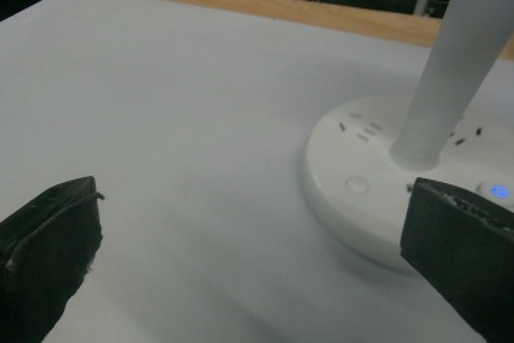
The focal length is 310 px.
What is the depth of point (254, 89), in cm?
27.7
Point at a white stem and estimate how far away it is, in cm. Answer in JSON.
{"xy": [480, 23], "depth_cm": 10.8}
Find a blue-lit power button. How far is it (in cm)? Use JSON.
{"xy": [499, 192], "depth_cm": 14.8}
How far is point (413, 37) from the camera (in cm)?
29.6
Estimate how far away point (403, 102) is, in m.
0.198
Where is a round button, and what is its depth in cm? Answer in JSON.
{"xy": [357, 185], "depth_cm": 16.5}
